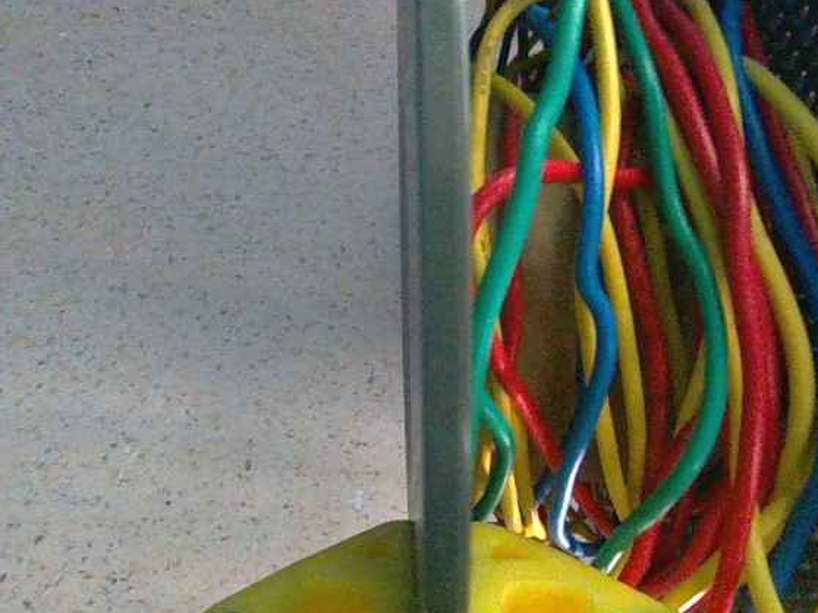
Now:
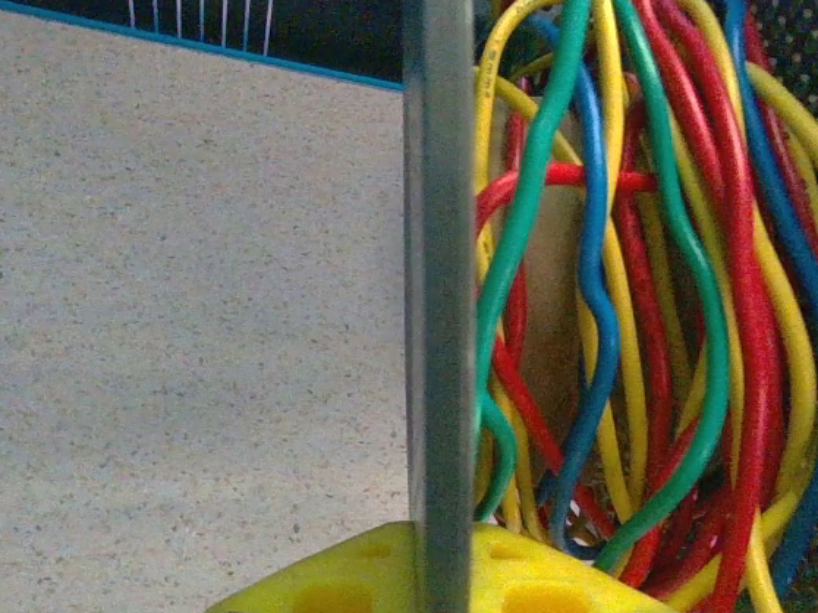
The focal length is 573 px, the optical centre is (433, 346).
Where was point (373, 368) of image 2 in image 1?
[362, 303]
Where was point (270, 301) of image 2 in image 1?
[260, 205]
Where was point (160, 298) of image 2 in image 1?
[134, 179]
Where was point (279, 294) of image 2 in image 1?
[272, 198]
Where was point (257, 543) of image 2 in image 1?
[203, 474]
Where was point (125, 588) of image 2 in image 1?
[51, 502]
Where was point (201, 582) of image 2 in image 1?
[136, 508]
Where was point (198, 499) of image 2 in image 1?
[145, 417]
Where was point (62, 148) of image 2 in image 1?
out of view
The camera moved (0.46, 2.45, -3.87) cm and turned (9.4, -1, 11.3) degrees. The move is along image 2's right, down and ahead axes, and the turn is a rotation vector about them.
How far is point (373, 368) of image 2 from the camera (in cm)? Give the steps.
In image 1: (362, 303)
Lens distortion: small
Without the rotation = (362, 303) rotated by (-9.4, 1, -11.3) degrees = (374, 410)
Shift in y = 410 - 368 = 42 px
Pixels from centre = 410 - 346 = 64 px
Depth = (focal length * move down - pixels from centre * move ahead) / shift = (573 * 2.45 - 64 * (-3.87)) / 42 = (1403.85 - (-247.68)) / 42 = 1651.53 / 42 = 39.3 cm
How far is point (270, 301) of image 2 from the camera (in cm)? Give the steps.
In image 1: (260, 205)
Lens distortion: small
Without the rotation = (260, 205) rotated by (-9.4, 1, -11.3) degrees = (260, 336)
Shift in y = 336 - 301 = 35 px
Pixels from centre = 336 - 346 = -10 px
Depth = (focal length * move down - pixels from centre * move ahead) / shift = (573 * 2.45 - (-10) * (-3.87)) / 35 = (1403.85 - 38.7) / 35 = 1365.15 / 35 = 39.0 cm
